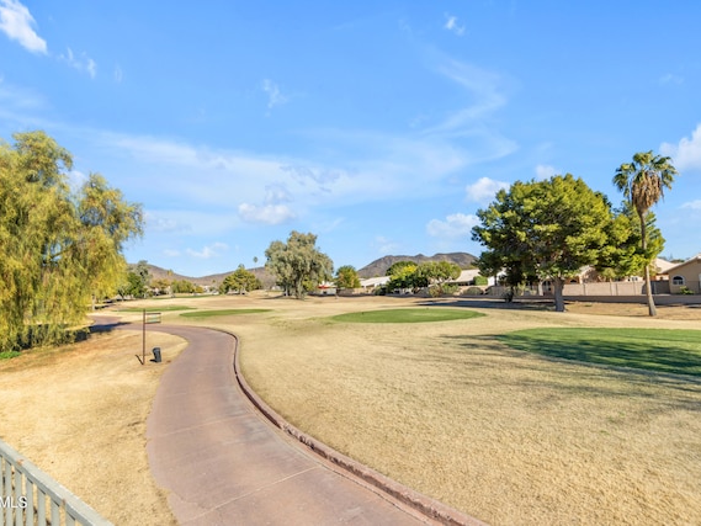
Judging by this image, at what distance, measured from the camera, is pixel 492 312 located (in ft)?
123

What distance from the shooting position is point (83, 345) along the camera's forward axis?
2416 cm

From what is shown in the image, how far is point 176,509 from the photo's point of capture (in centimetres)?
553

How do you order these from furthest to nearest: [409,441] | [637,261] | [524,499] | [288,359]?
[637,261] > [288,359] > [409,441] > [524,499]

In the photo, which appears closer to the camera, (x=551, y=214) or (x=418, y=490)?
(x=418, y=490)

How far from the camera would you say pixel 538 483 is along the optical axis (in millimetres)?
5593

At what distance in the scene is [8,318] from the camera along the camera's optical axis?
64.6 ft

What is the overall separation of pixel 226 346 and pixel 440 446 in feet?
56.7

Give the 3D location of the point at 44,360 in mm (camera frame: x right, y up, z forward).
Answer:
(-17262, -5512, 19530)

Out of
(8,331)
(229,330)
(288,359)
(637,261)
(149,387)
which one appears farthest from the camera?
(637,261)

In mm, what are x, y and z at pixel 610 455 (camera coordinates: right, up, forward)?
(4440, -3303, 6401)

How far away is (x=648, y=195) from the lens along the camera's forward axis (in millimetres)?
33282

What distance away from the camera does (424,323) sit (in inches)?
1123

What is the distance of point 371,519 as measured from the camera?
16.8ft

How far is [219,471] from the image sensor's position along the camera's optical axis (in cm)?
664

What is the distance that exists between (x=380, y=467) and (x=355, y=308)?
44.2 meters

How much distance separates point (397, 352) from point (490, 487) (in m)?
11.2

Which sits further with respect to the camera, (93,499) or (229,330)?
(229,330)

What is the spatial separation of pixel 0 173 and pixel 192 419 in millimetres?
20792

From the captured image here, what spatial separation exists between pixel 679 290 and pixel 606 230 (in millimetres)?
17784

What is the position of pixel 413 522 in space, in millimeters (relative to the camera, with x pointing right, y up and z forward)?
(857, -3599, 5028)

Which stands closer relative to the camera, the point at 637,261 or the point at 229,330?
the point at 229,330

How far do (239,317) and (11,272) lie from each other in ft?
81.2
